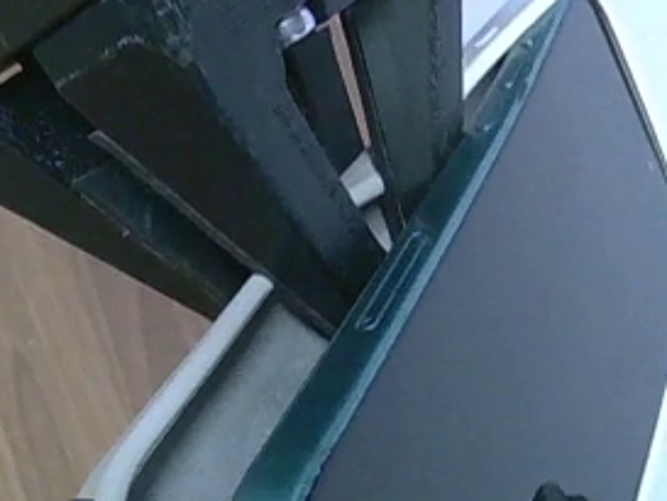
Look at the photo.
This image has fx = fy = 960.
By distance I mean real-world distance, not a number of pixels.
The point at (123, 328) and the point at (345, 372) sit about 30.7 cm from each other.
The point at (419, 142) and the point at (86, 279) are 28.3 cm apart.
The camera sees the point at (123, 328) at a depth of 39.6 cm.
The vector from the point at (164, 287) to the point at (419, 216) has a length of 3.6 cm.
